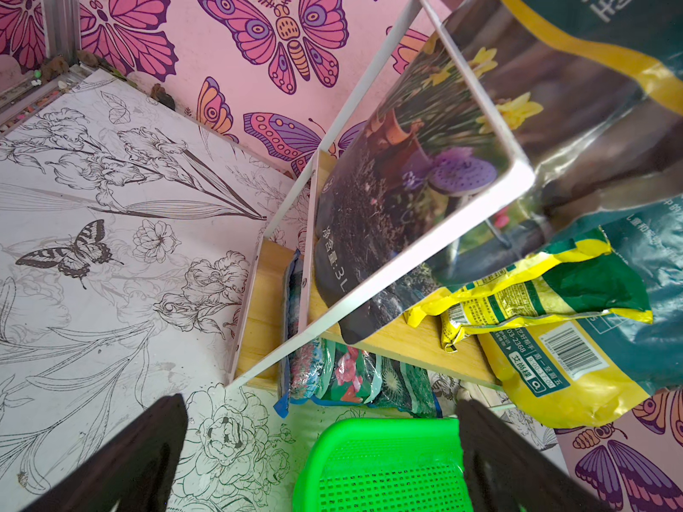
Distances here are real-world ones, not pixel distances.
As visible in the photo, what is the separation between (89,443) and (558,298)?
420 mm

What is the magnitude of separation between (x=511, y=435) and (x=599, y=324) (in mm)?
224

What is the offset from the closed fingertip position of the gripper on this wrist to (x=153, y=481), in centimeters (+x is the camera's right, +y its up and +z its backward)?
(-4.4, -0.8, 2.1)

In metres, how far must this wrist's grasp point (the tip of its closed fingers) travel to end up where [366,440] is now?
0.270

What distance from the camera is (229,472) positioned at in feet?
0.997

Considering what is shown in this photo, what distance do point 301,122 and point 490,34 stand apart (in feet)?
1.372

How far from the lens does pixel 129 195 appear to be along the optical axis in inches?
14.88

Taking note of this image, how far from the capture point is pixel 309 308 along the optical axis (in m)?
0.210

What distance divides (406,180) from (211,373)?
1.024 ft

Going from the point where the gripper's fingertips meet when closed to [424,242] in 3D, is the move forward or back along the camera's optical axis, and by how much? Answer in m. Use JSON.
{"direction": "forward", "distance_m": 0.035}

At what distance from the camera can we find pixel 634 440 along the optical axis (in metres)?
0.630

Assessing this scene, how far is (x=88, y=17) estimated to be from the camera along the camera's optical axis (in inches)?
16.76

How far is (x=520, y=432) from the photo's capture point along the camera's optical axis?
0.620 metres

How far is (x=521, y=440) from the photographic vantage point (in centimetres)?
8.0

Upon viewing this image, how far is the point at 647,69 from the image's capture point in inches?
4.47

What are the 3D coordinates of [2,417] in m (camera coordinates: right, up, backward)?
(-0.289, -0.130, -0.225)

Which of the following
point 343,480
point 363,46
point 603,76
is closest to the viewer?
point 603,76

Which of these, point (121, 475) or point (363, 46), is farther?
point (363, 46)

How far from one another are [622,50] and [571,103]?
0.022 m

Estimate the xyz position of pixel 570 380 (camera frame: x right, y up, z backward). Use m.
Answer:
(0.194, -0.100, -0.263)

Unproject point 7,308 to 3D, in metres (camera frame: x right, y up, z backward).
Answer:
(-0.326, -0.048, -0.257)

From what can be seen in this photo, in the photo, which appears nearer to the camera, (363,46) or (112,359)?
(112,359)

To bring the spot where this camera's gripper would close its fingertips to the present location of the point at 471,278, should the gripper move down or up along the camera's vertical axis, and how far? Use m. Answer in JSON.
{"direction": "up", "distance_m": 0.038}

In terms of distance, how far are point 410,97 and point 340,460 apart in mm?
361

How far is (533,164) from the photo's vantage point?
129mm

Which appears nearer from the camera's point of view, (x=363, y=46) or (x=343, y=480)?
(x=343, y=480)

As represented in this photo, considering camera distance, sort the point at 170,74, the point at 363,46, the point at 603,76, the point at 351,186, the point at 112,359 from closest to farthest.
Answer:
the point at 603,76, the point at 351,186, the point at 112,359, the point at 363,46, the point at 170,74
